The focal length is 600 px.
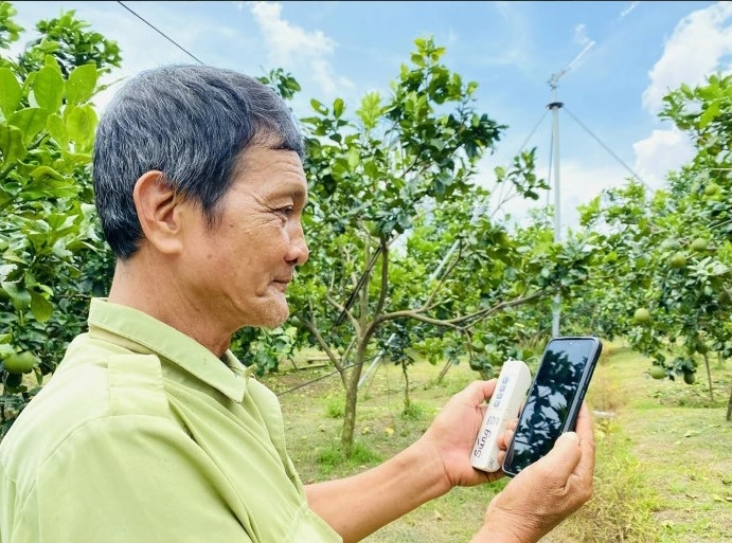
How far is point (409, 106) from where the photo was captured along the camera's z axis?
12.2 feet

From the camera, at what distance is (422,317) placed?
15.2 ft

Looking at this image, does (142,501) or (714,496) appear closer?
(142,501)

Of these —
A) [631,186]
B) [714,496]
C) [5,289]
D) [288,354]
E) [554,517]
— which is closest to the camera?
[554,517]

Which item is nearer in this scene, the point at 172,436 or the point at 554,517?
the point at 172,436

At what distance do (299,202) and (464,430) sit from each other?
725 mm

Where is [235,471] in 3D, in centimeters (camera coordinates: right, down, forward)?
(-17, 27, 80)

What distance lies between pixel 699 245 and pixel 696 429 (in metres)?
2.61

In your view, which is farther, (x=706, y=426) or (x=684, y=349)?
(x=706, y=426)

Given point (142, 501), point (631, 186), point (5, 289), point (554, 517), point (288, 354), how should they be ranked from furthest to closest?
point (631, 186)
point (288, 354)
point (5, 289)
point (554, 517)
point (142, 501)

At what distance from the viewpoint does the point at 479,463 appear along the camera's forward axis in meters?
1.33

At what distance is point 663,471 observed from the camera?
13.8 ft

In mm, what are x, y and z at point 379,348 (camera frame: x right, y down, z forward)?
(143, 800, 6203)

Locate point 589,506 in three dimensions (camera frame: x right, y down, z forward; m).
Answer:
(1.44, 1.52, 3.87)

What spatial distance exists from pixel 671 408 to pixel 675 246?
4.16 meters

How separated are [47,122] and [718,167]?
2.87 metres

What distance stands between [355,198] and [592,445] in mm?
3137

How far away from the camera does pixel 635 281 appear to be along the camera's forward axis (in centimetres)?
394

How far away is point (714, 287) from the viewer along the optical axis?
2.90 m

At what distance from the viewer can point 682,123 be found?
3.14 meters

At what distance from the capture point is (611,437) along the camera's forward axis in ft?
18.8

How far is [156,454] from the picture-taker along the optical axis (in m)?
0.65

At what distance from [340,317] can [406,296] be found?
33.4 inches
